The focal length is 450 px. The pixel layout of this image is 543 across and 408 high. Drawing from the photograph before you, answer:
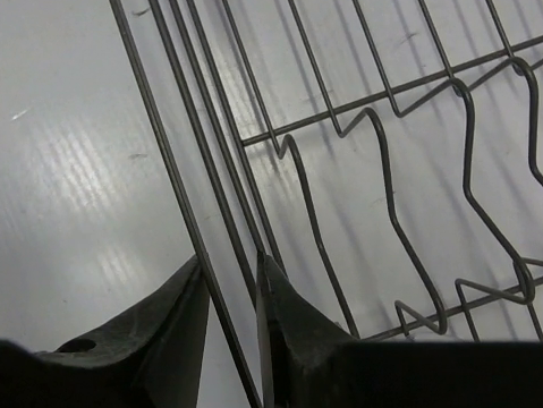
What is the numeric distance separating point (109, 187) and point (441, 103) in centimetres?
18.2

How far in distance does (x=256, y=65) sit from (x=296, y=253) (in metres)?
0.102

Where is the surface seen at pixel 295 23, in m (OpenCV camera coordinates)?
(0.013, -0.097, 0.240)

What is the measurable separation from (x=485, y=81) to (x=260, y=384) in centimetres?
19.9

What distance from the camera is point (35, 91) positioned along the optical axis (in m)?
0.236

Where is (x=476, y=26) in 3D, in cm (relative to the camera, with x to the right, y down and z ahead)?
(10.8, -9.4, 24.1)

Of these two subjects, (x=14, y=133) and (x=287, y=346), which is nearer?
(x=287, y=346)

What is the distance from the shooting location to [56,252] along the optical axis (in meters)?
0.233

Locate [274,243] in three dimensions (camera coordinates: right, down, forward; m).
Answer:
(0.002, 0.021, 0.234)

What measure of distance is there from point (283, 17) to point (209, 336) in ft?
0.572

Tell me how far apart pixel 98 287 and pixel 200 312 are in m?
0.114

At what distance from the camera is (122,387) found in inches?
2.31

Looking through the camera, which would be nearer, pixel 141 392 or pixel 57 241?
pixel 141 392

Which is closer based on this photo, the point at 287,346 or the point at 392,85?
the point at 287,346

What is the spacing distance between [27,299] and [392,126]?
216 millimetres

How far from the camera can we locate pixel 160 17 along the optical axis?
0.238m

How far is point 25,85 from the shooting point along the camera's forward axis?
23.6 cm

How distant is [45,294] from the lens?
0.760ft

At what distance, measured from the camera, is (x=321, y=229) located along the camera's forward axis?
0.236 metres

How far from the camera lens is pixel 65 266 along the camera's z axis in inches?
9.15

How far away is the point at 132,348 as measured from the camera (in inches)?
2.78
